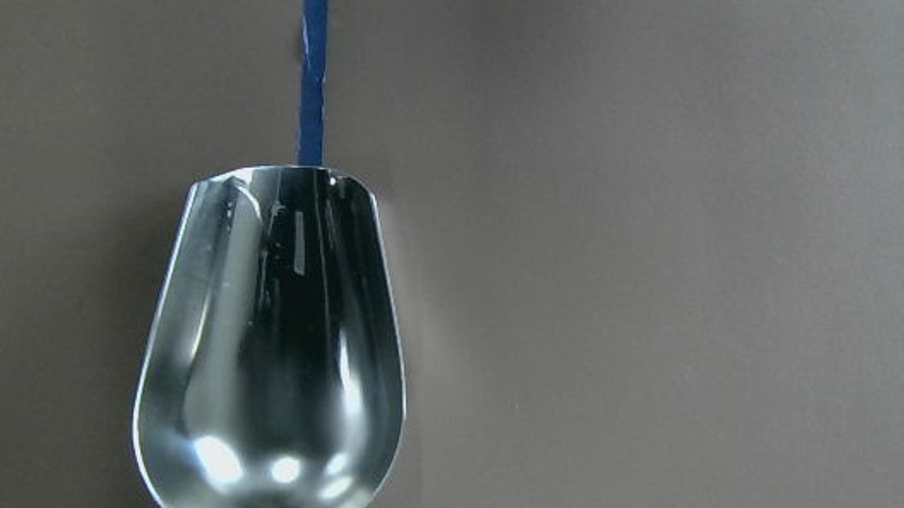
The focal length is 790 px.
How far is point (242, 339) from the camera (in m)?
0.304
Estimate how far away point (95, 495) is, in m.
0.333
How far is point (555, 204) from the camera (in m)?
0.335
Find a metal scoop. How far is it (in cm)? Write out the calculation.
Pixel: (267, 411)
Edges: (135, 410), (389, 466)
Size in the image = √((389 − 135)² + (466 − 410)²) = 260 px
Real size ≈ 9.6 cm
Distance = focal length × real size / size in the image = 790 × 9.6 / 260 = 29.2 cm
